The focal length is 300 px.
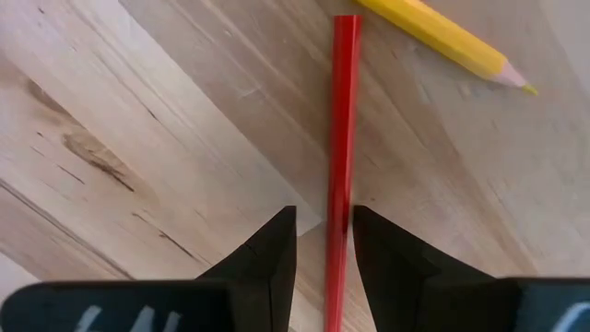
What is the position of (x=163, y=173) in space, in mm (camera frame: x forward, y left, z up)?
(111, 51, -3)

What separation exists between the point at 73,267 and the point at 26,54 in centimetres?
9.3

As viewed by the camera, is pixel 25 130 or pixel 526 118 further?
pixel 25 130

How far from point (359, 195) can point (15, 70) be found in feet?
0.42

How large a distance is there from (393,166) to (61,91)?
0.387 feet

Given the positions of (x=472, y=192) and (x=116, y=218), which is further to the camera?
(x=116, y=218)

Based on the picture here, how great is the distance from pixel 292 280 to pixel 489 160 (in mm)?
72

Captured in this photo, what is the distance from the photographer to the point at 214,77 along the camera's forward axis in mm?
95

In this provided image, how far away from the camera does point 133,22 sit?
0.302 ft

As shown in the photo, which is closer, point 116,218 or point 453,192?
point 453,192

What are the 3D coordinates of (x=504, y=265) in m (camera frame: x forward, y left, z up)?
(0.108, -0.074, -0.036)

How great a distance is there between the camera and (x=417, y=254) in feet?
0.22

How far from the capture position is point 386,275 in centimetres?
7.5

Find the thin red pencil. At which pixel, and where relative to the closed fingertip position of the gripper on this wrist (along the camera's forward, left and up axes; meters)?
(341, 138), offset (-0.014, -0.002, 0.027)

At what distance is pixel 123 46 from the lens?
95mm

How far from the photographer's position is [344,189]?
0.10 meters

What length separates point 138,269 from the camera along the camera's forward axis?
13.2 cm

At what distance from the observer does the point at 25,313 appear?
0.04 m
